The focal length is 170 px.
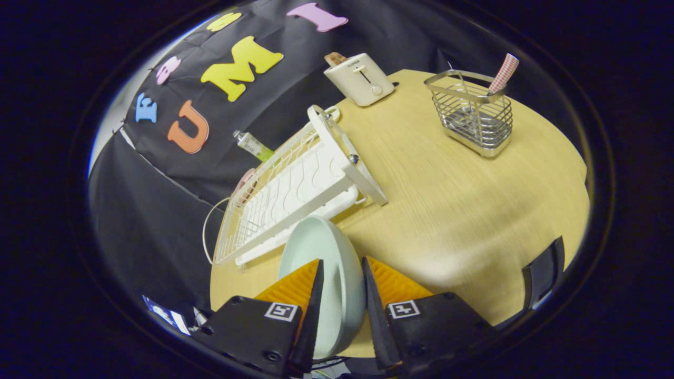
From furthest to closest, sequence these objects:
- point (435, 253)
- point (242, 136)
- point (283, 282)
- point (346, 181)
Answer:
point (242, 136)
point (346, 181)
point (435, 253)
point (283, 282)

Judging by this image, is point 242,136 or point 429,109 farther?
point 242,136

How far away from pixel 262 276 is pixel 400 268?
265mm

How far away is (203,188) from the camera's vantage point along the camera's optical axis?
818mm

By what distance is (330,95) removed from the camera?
2.076 feet

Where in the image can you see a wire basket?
[474, 113]

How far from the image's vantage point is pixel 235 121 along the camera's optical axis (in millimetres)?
622

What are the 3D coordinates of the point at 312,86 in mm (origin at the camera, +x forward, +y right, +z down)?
(583, -128, -538)

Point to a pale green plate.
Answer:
[326, 258]

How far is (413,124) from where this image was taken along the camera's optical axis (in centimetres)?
25.8

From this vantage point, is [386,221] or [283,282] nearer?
[283,282]

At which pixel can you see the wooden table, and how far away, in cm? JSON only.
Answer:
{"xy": [452, 210], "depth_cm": 14.1}

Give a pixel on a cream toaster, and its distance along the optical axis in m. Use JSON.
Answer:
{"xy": [359, 77], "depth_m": 0.320}

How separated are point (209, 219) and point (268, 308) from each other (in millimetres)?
1097

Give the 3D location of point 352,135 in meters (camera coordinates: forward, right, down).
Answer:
(0.371, 0.023, -0.157)

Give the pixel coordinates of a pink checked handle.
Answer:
[503,72]

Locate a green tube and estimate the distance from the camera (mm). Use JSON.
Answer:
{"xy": [255, 146], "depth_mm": 505}

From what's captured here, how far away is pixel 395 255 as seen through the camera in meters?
0.15

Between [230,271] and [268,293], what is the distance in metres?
0.44

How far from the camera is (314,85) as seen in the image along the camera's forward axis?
0.58 meters

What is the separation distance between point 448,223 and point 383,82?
410mm

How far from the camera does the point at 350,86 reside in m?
0.35

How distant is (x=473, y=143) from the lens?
0.14 meters
